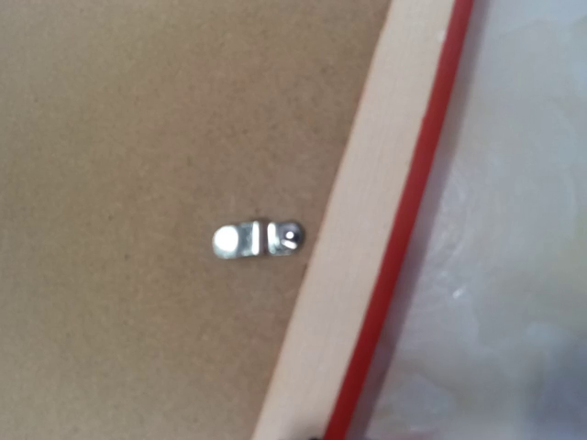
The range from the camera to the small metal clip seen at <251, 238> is 12 cm.
